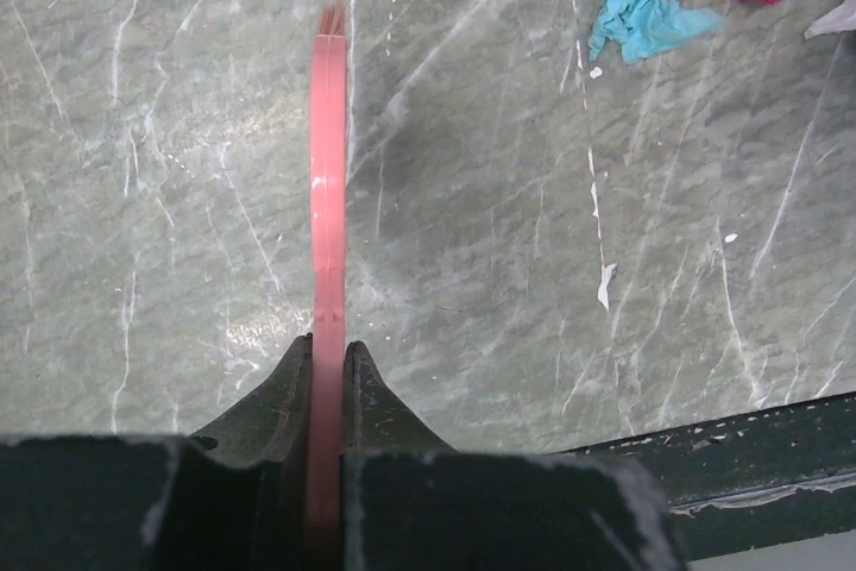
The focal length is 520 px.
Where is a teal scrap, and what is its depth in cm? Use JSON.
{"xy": [648, 24], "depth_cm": 28.2}
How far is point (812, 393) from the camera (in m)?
0.364
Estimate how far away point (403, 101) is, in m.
0.310
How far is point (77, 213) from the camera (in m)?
0.328
